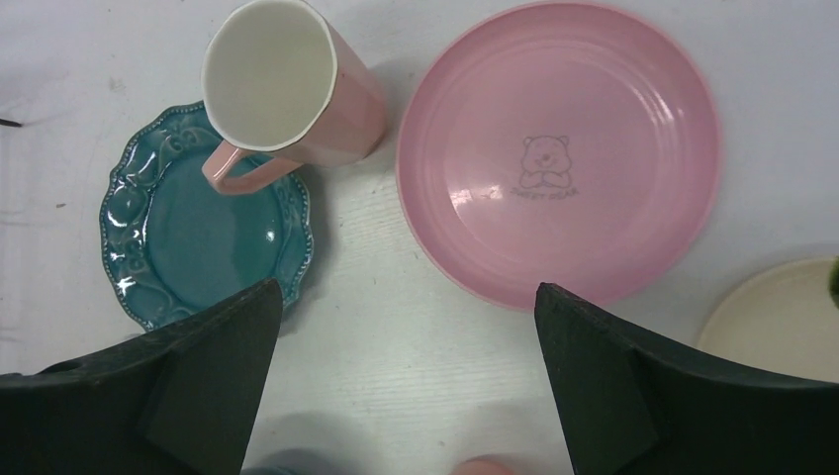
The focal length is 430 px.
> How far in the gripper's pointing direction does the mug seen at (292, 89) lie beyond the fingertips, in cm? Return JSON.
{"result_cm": 14.8}
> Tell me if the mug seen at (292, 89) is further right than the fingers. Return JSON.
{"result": false}
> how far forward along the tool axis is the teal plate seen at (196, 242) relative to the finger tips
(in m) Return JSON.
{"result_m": 0.147}
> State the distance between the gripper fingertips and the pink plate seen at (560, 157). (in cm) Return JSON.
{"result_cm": 18.7}
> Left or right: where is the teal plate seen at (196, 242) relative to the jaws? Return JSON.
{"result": "left"}
